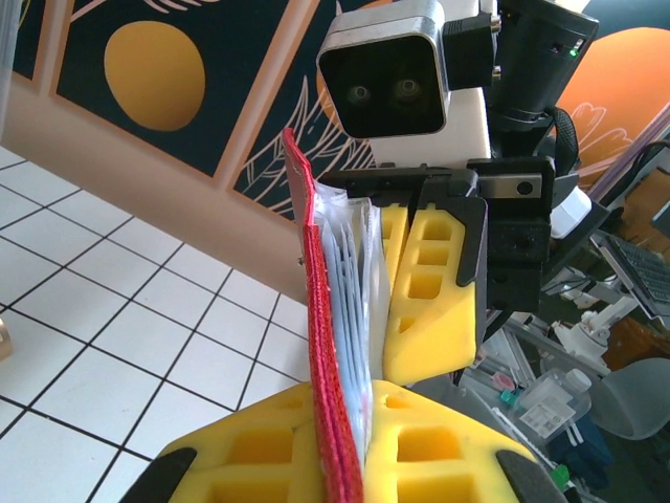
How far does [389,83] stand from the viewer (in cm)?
15.0

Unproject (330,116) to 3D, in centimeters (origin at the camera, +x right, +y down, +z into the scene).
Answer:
(-0.5, -23.5, 71.0)

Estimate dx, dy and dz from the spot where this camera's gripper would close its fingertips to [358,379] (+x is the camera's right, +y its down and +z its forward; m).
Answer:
(0.003, -0.011, -0.018)

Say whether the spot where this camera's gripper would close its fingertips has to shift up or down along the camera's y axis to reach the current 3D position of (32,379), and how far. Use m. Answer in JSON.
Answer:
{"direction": "down", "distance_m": 0.100}

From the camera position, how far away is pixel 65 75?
0.72 meters

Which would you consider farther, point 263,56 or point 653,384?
point 653,384

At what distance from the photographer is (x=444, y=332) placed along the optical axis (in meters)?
0.13

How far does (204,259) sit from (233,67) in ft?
1.10

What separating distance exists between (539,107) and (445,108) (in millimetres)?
97

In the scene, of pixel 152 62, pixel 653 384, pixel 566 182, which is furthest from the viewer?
pixel 653 384

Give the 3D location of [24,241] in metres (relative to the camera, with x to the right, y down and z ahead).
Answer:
(-0.435, -0.017, 0.578)

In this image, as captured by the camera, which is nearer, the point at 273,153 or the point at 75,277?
the point at 75,277

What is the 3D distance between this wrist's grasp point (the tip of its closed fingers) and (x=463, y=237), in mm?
78

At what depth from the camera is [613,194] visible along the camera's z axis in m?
0.68

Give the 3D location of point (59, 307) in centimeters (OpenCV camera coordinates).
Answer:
(-34.9, 6.8, 52.3)

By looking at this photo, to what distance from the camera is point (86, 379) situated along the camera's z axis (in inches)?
18.38

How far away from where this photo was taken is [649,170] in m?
0.66

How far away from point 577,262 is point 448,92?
0.73m

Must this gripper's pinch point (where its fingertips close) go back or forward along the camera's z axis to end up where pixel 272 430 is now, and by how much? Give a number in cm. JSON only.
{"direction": "back", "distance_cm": 2.3}

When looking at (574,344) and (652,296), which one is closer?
(652,296)

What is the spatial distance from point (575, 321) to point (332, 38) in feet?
4.79

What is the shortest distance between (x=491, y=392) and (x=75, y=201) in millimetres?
893

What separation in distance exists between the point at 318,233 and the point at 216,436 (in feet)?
0.14

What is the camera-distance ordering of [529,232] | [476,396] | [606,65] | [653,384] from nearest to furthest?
1. [529,232]
2. [606,65]
3. [476,396]
4. [653,384]

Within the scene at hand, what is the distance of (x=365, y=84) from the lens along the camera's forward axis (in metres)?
0.15

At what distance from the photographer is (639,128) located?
67.0 cm

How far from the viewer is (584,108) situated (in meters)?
0.67
